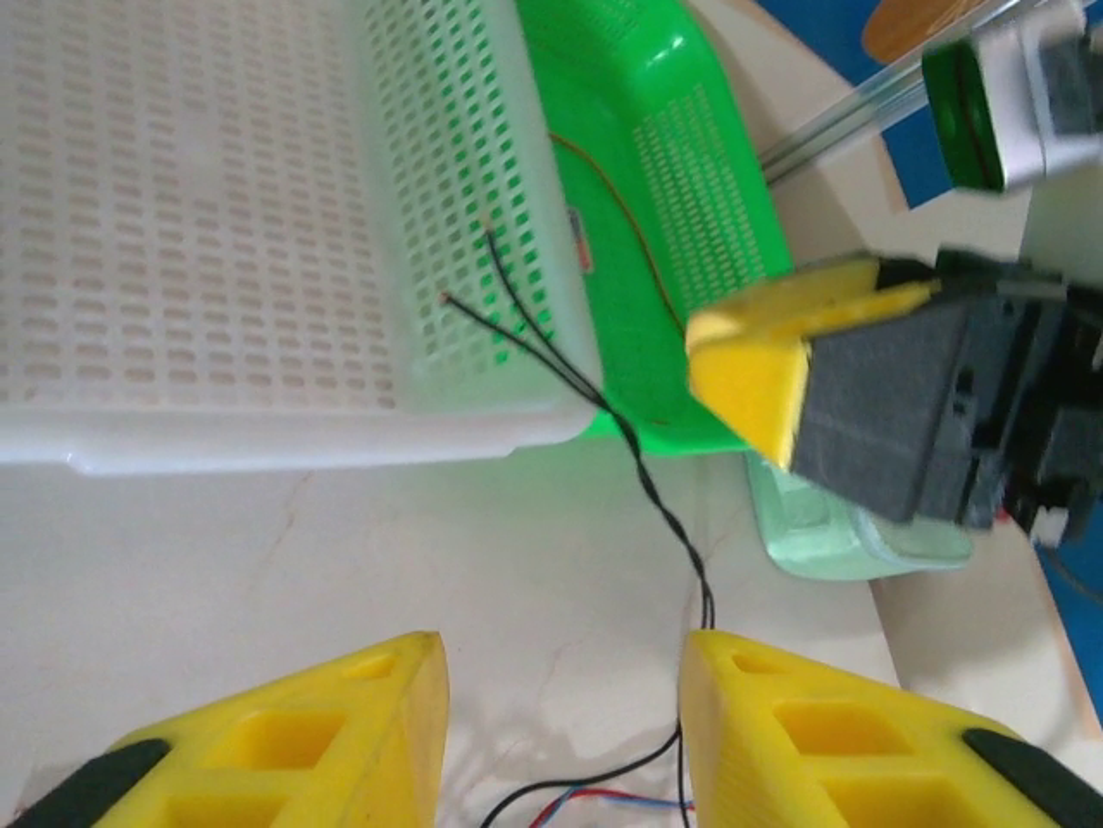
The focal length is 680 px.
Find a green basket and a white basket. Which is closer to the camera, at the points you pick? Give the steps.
Green basket: at (629, 76), depth: about 56.9 cm
White basket: at (250, 185), depth: about 33.2 cm
Compare the depths: 33.2 < 56.9
Closer to the camera: white basket
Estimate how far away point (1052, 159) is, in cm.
16.2
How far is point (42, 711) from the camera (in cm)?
22.3
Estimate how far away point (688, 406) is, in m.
0.53
